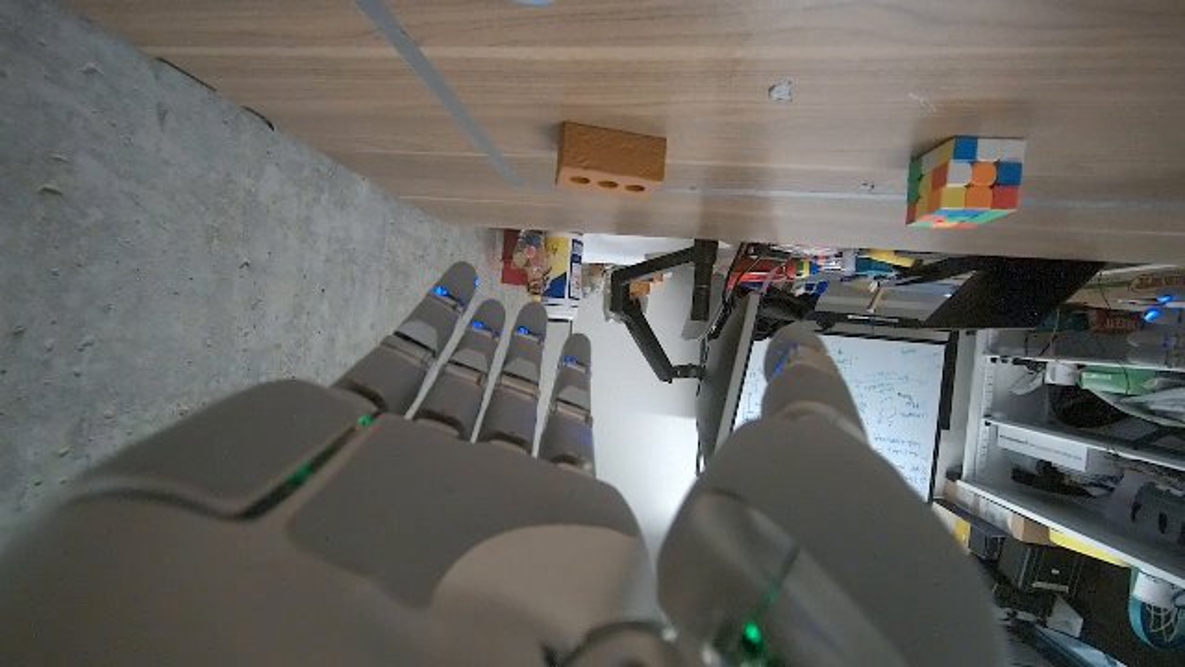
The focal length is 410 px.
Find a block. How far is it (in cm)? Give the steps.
Location: (611, 152)
Endpoints: (559, 154), (665, 165)
Apparent size = √((665 - 559)² + (165 - 154)²) = 107 px
True size ≈ 10.1 cm
Distance from the camera = focal length · true size / apparent size = 410 · 10.1 / 107 = 38.7 cm
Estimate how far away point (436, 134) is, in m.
0.420
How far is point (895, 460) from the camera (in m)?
2.052
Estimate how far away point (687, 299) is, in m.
2.411
